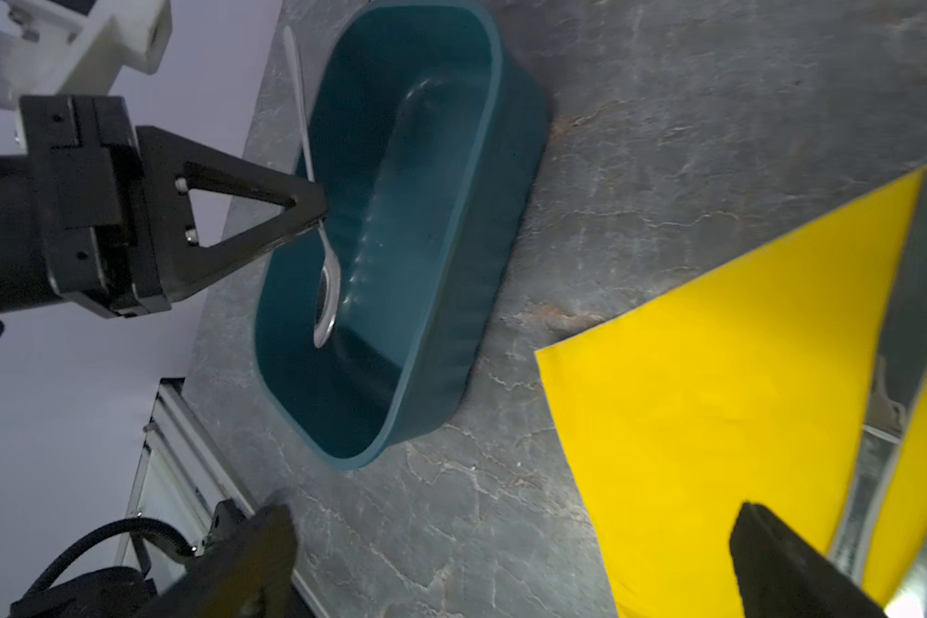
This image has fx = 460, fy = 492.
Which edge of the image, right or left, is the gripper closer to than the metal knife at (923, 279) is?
Left.
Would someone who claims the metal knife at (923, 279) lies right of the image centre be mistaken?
No.
